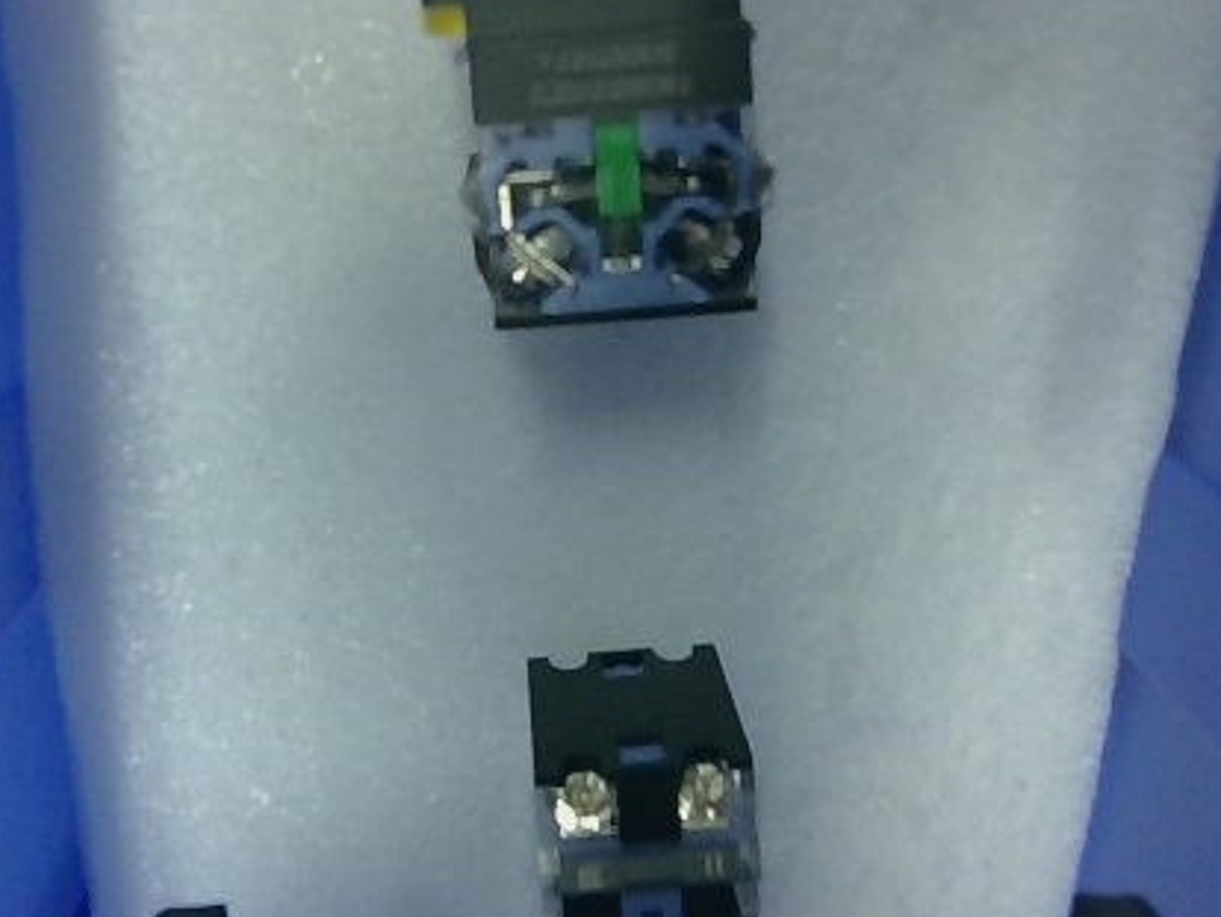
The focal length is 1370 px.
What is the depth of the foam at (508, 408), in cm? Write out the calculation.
Real span ≈ 16.4 cm
Endpoints: (33, 408), (1169, 408)
Span in pixels = 1169 - 33 = 1136 px
Distance from the camera = focal length * real span / span in pixels = 1370 * 16.4 / 1136 = 19.8 cm
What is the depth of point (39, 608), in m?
0.209
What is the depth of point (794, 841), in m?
0.221
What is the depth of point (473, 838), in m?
0.220
